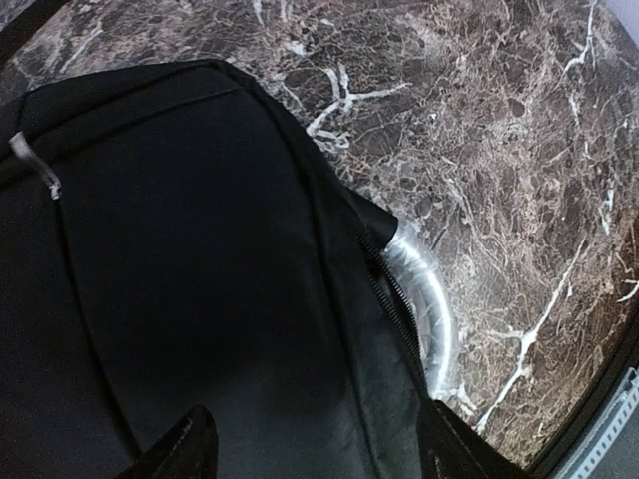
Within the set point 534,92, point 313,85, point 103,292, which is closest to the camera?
point 103,292

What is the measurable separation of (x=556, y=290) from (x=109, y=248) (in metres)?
0.295

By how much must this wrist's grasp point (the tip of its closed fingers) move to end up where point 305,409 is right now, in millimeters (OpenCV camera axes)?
(-5, 11, 29)

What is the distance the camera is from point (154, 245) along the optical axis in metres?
0.123

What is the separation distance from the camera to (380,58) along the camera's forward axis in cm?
20.3

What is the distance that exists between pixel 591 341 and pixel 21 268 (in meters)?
0.407

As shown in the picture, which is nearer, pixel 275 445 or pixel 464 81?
pixel 275 445

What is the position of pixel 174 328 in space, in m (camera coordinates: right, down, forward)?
(-0.052, 0.033, 0.120)

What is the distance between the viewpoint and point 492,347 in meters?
0.214

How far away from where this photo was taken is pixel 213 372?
12.0 centimetres

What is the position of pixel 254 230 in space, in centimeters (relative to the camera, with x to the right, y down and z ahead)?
(-2.1, -0.4, 12.7)

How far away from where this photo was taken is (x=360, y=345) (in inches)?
5.08

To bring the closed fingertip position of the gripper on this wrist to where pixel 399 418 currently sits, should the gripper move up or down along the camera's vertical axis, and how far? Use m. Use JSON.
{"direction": "down", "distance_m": 0.020}

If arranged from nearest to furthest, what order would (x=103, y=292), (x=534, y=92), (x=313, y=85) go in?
1. (x=103, y=292)
2. (x=313, y=85)
3. (x=534, y=92)

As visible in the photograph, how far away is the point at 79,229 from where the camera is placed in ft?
0.392

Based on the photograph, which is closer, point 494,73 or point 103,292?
point 103,292

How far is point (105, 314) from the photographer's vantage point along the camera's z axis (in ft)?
0.386

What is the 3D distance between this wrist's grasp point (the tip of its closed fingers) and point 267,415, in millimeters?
37

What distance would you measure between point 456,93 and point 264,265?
18.5 cm

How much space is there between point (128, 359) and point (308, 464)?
0.276ft

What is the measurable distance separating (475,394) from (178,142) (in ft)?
0.808

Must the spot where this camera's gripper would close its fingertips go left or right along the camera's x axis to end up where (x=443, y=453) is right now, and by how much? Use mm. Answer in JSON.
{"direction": "right", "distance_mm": 32}

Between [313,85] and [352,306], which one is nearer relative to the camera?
[352,306]

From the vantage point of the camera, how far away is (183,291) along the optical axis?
0.122 meters

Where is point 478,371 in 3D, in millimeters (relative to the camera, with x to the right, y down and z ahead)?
(120, 94, 213)

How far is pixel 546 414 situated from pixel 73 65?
46.4 centimetres

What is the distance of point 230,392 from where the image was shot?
0.120 metres
